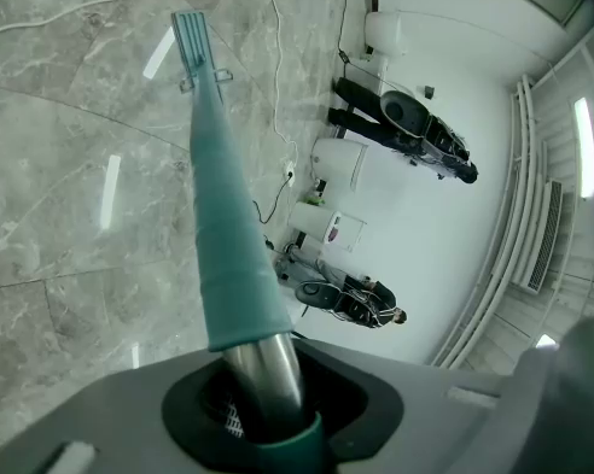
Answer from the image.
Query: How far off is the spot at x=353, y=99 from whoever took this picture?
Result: 1.54 meters
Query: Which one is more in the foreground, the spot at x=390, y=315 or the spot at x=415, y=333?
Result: the spot at x=390, y=315
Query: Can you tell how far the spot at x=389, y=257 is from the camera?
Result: 2.30 meters
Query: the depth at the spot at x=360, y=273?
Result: 2.34 meters
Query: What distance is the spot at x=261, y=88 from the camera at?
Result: 0.70 meters
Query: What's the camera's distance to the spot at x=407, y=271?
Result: 2.26 meters
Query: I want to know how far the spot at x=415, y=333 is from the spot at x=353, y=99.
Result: 2.98 meters
